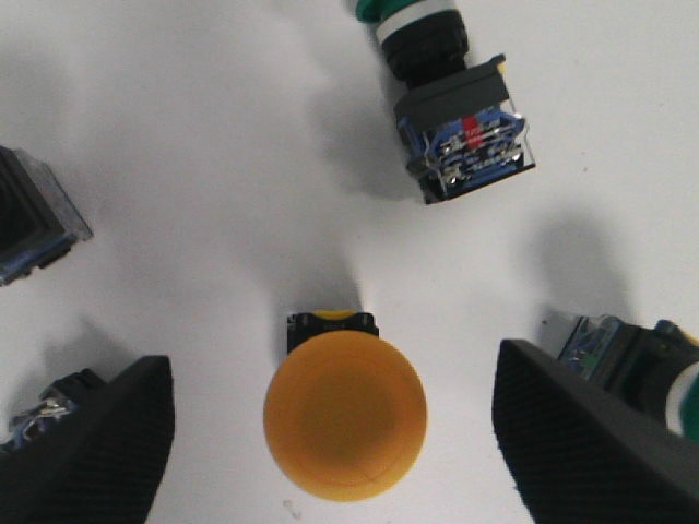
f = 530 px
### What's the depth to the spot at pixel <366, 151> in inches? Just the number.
8.4

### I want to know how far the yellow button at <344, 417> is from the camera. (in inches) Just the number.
5.0

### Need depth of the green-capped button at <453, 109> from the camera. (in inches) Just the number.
7.3

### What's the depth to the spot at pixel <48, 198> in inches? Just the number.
6.8

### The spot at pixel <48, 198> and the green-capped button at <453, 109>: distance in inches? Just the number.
5.4

